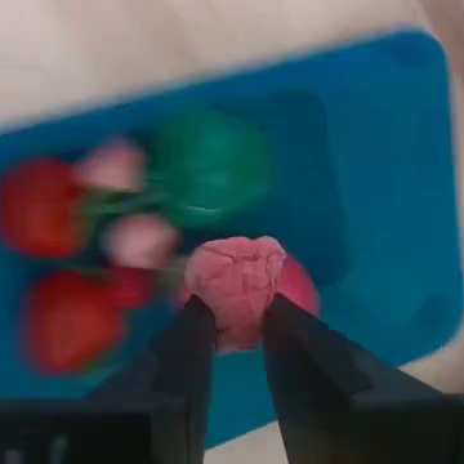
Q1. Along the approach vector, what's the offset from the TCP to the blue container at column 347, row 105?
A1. 10.5 cm

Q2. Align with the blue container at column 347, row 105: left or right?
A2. right

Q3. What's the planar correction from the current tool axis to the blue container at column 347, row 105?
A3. 5.6 cm to the right, 4.3 cm up

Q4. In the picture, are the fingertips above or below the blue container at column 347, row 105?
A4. below

